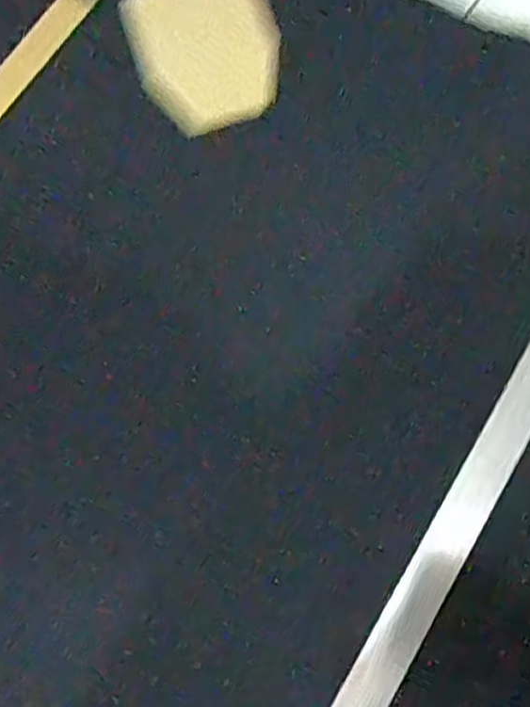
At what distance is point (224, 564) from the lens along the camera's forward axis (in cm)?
61.1

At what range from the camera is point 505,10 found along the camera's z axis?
2.518 ft

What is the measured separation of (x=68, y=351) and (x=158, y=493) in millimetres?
146

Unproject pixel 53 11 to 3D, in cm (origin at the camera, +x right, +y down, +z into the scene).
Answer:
(-17.7, -28.5, 59.5)

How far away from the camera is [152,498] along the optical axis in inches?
24.27

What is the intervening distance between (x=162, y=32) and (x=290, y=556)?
18.32 inches

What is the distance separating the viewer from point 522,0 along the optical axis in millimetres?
744

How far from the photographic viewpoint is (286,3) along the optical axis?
1.994 ft

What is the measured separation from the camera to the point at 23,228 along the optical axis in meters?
0.606

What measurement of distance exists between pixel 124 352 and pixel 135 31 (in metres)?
0.277

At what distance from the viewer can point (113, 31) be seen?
0.605m

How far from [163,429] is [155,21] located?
1.155ft

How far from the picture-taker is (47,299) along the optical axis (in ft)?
2.016

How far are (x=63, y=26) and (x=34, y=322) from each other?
0.813 ft

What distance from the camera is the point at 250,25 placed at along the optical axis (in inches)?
23.77

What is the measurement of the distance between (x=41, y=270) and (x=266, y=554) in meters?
0.314

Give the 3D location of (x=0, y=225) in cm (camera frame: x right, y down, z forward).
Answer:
(-22.2, -10.7, 60.0)

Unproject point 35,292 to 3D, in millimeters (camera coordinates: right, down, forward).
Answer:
(-197, -52, 612)
